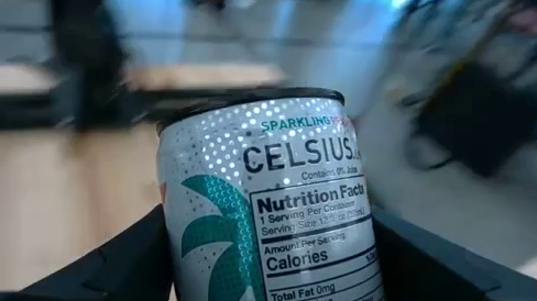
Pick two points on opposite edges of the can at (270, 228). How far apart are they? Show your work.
Real size ≈ 4.9 cm
Edges: (170, 243), (370, 215)
Size in pixels = sqrt((370 - 170)^2 + (243 - 215)^2) = 202 px
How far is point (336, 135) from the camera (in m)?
0.087
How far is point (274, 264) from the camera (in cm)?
7.6
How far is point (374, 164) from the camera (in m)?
2.093
